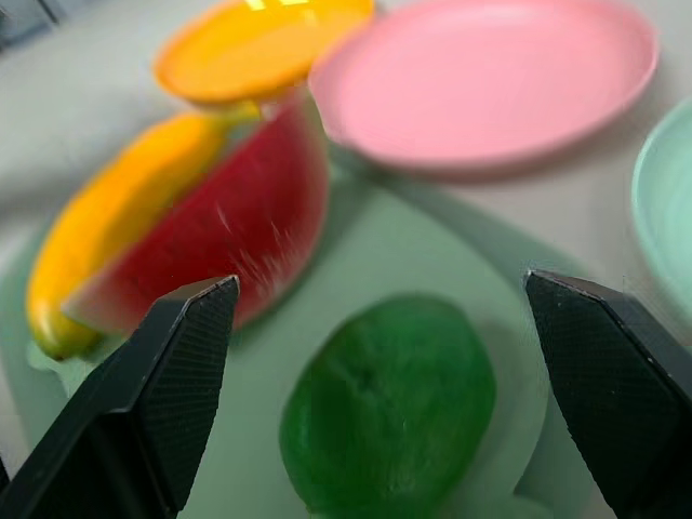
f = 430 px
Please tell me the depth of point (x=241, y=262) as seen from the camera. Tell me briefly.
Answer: Approximately 17.5 centimeters.
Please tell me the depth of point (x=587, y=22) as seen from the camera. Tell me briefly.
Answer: Approximately 25.9 centimeters.
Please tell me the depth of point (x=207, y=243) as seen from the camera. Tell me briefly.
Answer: Approximately 16.5 centimeters.
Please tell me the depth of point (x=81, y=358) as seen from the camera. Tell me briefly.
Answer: Approximately 20.3 centimeters.
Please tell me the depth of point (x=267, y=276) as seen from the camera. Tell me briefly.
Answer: Approximately 18.5 centimeters.
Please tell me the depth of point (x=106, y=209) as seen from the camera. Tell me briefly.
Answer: Approximately 22.8 centimeters.
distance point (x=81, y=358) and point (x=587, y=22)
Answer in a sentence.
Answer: That's roughly 34.2 centimeters.
